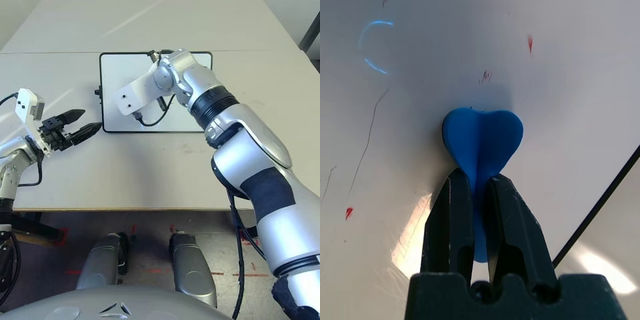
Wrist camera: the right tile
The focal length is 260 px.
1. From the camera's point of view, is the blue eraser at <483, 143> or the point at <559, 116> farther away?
the point at <559, 116>
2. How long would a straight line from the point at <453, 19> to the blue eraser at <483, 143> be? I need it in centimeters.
5.3 centimeters
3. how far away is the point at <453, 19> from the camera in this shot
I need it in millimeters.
108 millimeters
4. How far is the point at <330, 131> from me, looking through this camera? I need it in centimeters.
11.2 centimeters
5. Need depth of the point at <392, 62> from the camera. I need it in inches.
4.3 inches
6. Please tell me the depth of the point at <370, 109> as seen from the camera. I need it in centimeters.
11.3 centimeters
